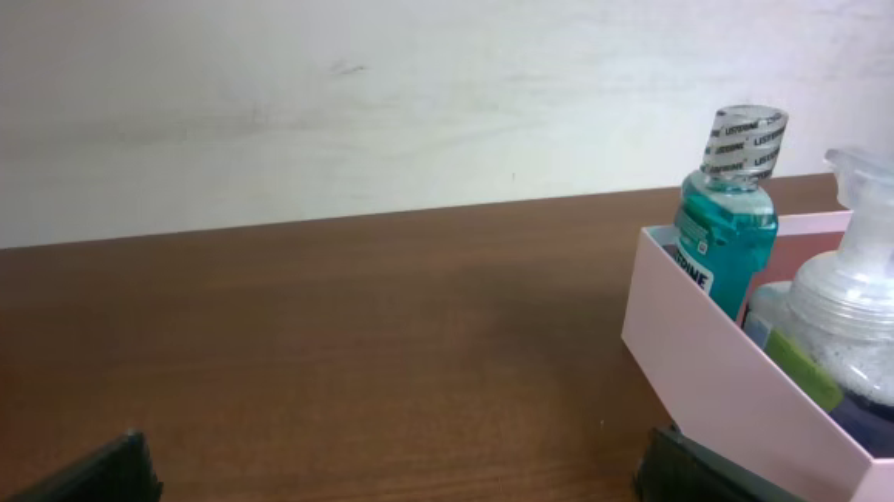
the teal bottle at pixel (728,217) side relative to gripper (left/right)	right
